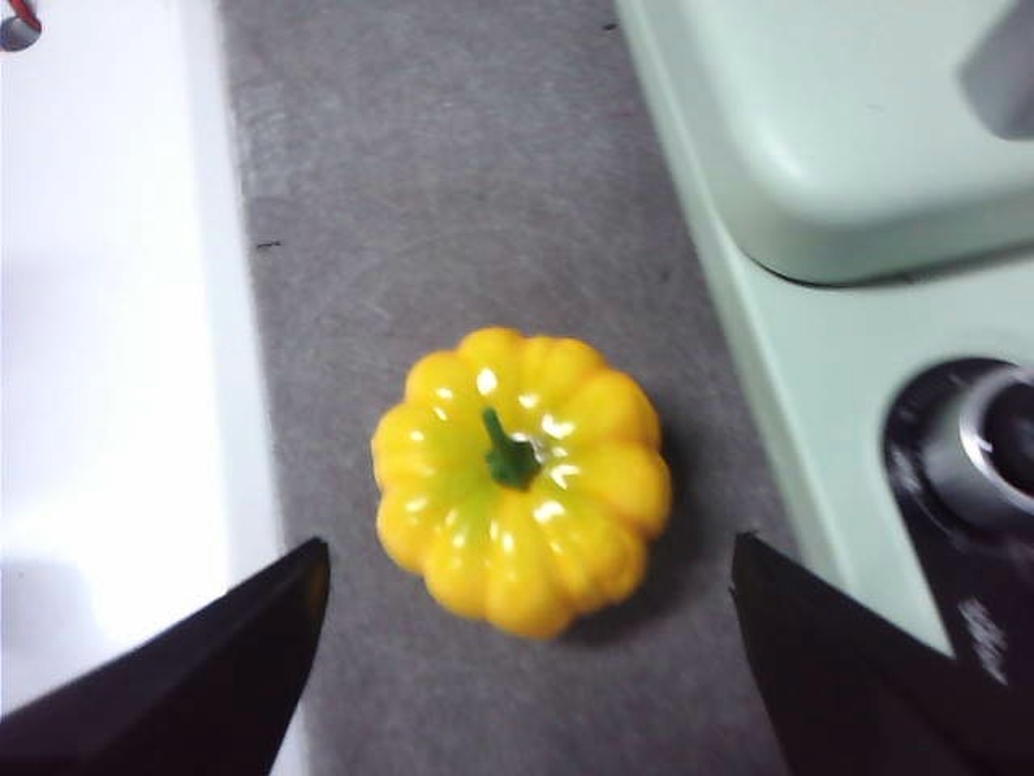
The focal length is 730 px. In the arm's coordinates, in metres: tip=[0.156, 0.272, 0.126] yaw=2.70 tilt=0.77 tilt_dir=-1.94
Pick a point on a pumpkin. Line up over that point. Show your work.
Pumpkin: at (521, 477)
Where the gripper would land: (549, 600)
Offset right in the picture ≈ -0.007 m
Offset up in the picture ≈ 0.028 m
Picture right, in the arm's axes = (cos(yaw), sin(yaw)) = (cos(2.70), sin(2.70)) = (-0.904, 0.427)
Picture up, in the arm's axes = (-sin(yaw), cos(yaw)) = (-0.427, -0.904)
Move = offset right × picture right + offset up × picture up = -0.007 × (-0.904, 0.427) + 0.028 × (-0.427, -0.904) = (-0.006, -0.028) m
Goal = tip + move = (0.156, 0.272) + (-0.006, -0.028) = (0.150, 0.244) m
Distance to move = √((-0.006)² + (-0.028)²) = 0.029 m
Lined up to begin with (within 0.02 m)? 0.029 ≥ 0.02, so no
